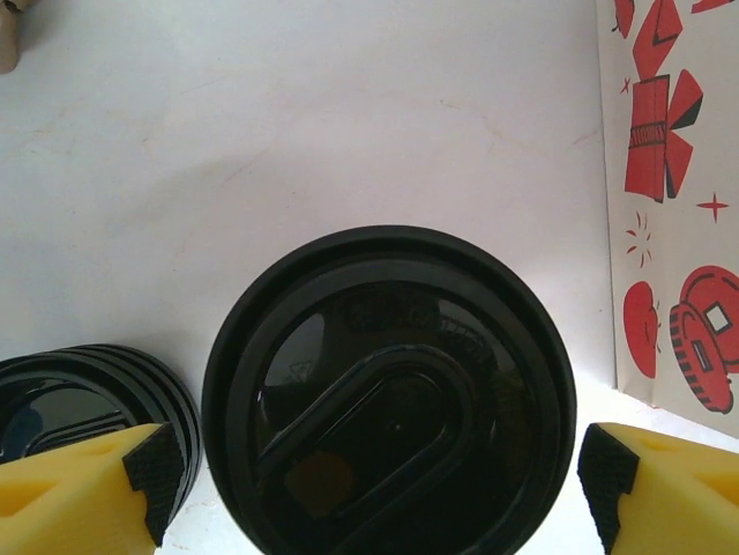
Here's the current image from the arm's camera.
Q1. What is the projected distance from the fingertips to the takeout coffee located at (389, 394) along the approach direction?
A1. 0.8 centimeters

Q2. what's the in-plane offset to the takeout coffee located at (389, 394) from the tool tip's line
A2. right by 0.3 centimeters, up by 0.7 centimeters

